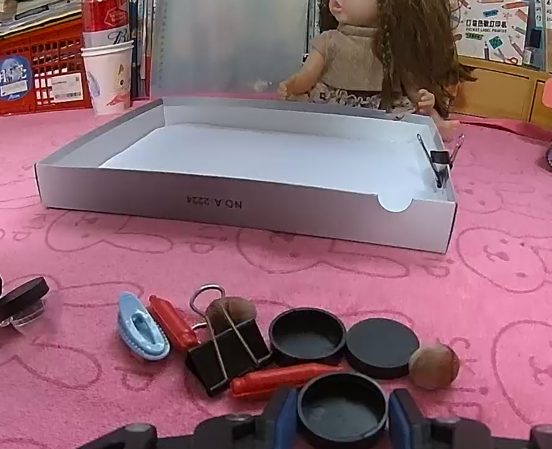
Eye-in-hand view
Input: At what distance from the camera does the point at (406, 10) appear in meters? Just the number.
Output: 0.450
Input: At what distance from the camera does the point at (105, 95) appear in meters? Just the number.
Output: 0.602
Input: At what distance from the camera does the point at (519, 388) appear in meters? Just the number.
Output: 0.171
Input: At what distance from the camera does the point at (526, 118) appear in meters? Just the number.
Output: 0.567
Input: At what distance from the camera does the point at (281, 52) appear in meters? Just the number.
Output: 0.611
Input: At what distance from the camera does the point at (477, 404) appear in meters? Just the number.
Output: 0.166
